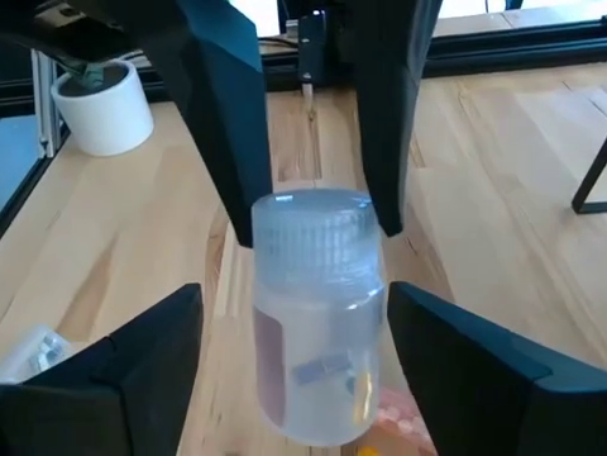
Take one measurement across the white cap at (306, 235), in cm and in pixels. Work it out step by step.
Physical size ≈ 2.9 cm
Edges: (253, 235), (378, 235)
Size in pixels = 378 - 253 = 125 px
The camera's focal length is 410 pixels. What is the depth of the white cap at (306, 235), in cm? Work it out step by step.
Depth = focal length · physical size / size in pixels = 410 · 2.9 / 125 = 9.5 cm
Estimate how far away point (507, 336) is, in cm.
7.4
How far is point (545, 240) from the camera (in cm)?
31.5
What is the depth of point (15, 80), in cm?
60.8
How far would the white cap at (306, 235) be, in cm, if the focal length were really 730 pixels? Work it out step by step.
Depth = focal length · physical size / size in pixels = 730 · 2.9 / 125 = 16.9 cm
